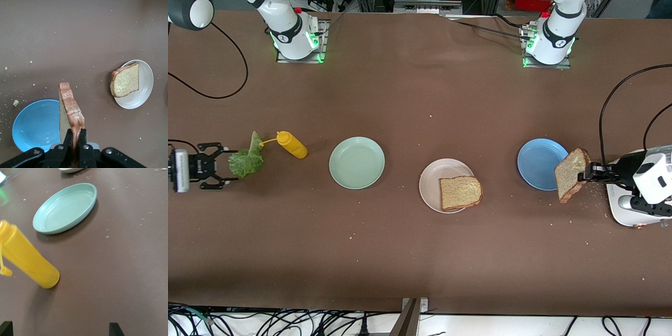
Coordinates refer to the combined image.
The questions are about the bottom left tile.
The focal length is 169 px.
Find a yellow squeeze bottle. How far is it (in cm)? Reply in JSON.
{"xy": [22, 255], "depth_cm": 25.1}
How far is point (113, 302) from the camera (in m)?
0.259
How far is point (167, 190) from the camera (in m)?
0.349
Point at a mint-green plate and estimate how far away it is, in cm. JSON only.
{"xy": [64, 208], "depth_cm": 50.1}
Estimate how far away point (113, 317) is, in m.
0.246
